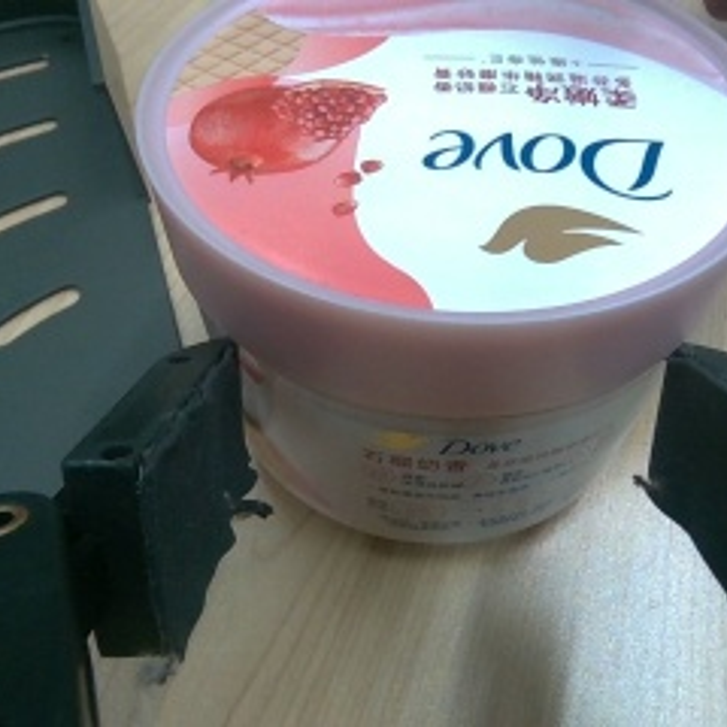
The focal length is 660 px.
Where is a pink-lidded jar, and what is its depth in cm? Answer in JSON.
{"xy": [464, 180], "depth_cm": 8.0}
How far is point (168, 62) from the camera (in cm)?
9.2
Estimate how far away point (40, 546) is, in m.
0.06
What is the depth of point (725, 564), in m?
0.08
